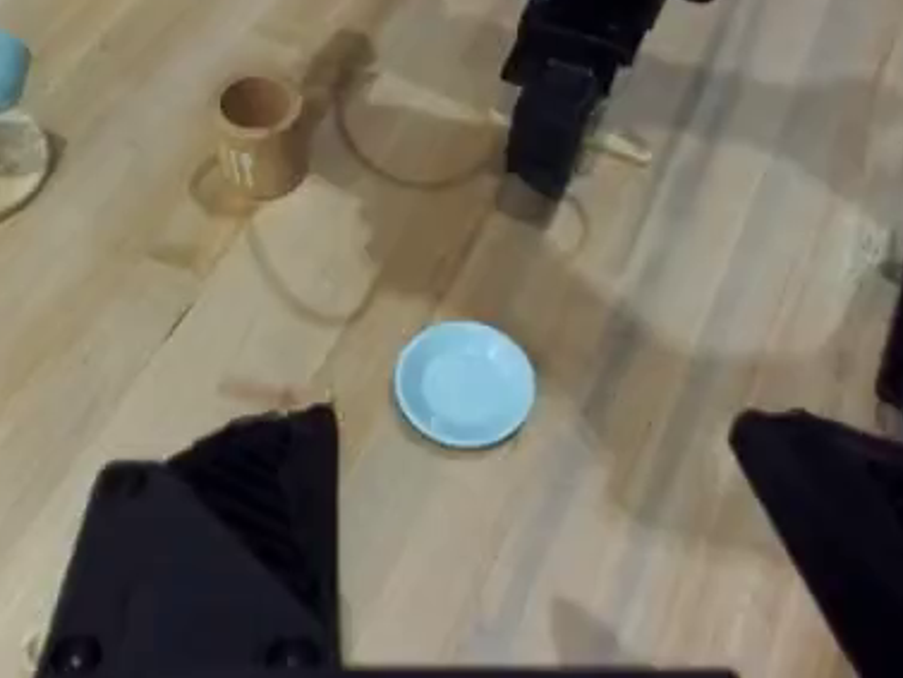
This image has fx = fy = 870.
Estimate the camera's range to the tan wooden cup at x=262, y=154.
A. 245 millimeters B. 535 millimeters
B
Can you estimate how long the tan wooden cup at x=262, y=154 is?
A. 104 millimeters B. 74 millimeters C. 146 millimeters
B
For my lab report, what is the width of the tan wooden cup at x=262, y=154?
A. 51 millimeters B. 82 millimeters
A
